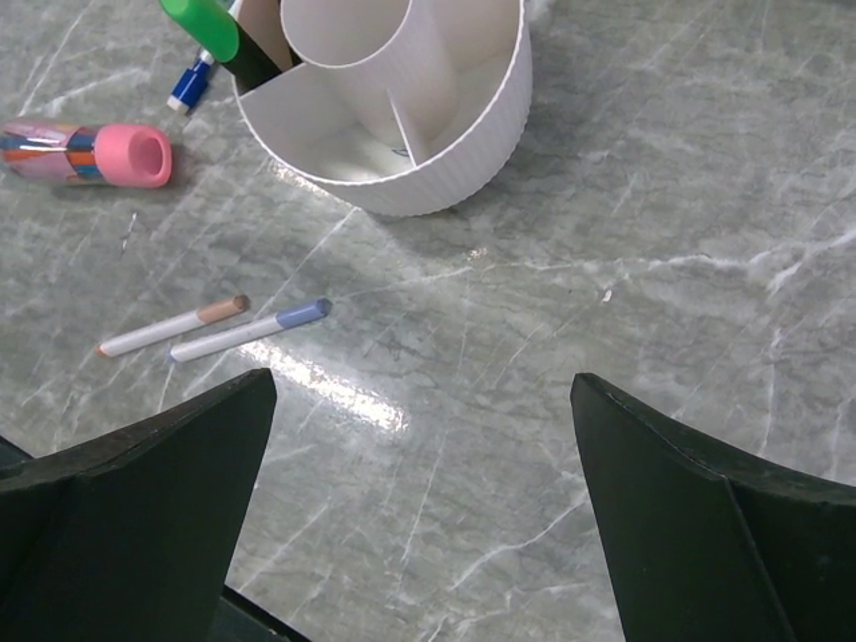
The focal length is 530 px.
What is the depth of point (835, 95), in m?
0.281
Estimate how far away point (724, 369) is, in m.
0.288
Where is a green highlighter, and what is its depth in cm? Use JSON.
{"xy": [203, 19], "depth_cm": 21.6}
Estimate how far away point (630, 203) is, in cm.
30.5
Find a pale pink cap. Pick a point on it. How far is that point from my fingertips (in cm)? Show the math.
Where the fingertips would meet: pixel (419, 383), depth ≈ 14.9 cm
Pale pink cap: pixel (131, 153), depth ≈ 34.8 cm
Ahead = object depth - fingertip depth = 34.8 - 14.9 = 19.9 cm
Right of the fingertips ≈ -20.0 cm
Down from the fingertips ≈ -12.9 cm
Distance = √(ahead² + right² + down²) = √(19.9² + (-20.0)² + (-12.9)²) = 31.0 cm
